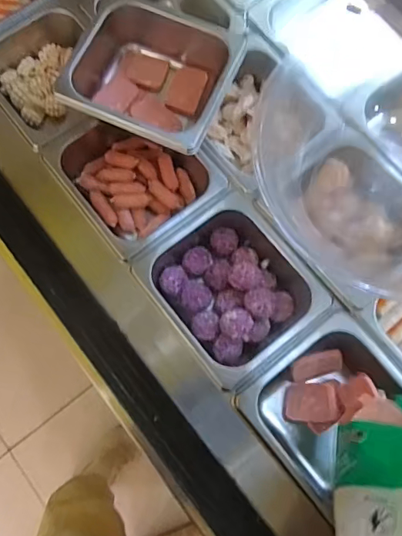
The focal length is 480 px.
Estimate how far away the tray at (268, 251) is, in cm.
55.1
